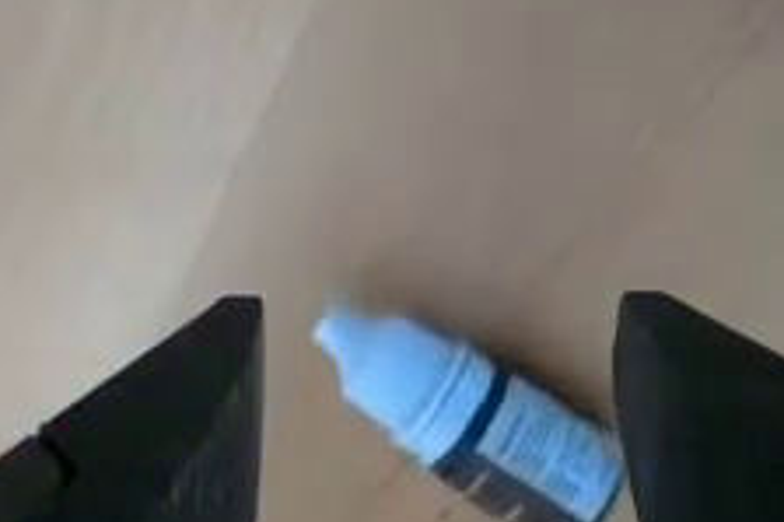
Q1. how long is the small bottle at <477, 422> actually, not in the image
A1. about 1.9 inches

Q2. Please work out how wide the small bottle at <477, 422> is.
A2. about 0.7 inches

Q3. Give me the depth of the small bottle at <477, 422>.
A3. about 6.2 inches

